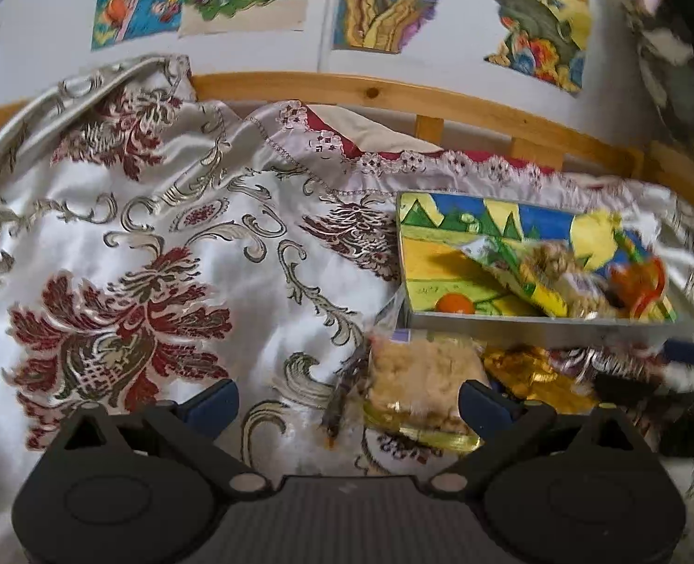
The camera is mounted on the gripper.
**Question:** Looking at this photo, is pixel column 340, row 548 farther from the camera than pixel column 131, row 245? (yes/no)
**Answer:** No

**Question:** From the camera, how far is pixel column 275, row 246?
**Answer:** About 30.2 centimeters

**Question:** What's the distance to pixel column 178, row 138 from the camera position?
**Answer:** About 36.6 centimeters

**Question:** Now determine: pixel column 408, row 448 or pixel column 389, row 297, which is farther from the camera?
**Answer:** Pixel column 389, row 297

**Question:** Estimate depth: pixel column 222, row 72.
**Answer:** About 49.3 centimeters

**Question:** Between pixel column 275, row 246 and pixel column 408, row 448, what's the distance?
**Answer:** About 20.9 centimeters

